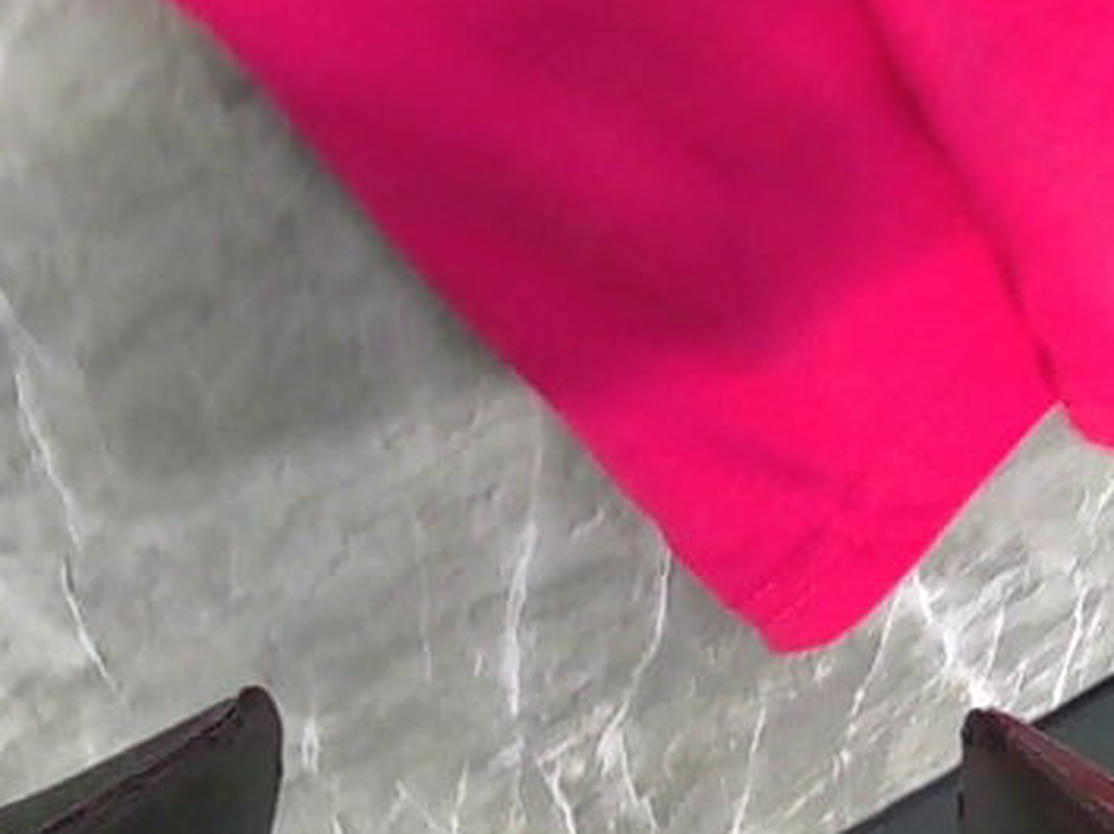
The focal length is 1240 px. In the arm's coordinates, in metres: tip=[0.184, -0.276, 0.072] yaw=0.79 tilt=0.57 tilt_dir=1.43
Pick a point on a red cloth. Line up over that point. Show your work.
Red cloth: at (832, 149)
Going straight down, the gripper lands at: (446, 506)
Gap right in the image ≈ 0.064 m
Gap up in the image ≈ 0.051 m
Image right, in the arm's axes = (cos(yaw), sin(yaw)) = (cos(0.79), sin(0.79)) = (0.704, 0.710)
Image up, in the arm's axes = (-sin(yaw), cos(yaw)) = (-0.710, 0.704)
Move = gap right × image right + gap up × image up = 0.064 × (0.704, 0.710) + 0.051 × (-0.710, 0.704) = (0.009, 0.081) m
Target = tip + move = (0.184, -0.276) + (0.009, 0.081) = (0.193, -0.195) m
Distance to move = √(0.009² + 0.081²) = 0.081 m
Lined up before moving (within 0.02 m)? 0.081 ≥ 0.02, so no
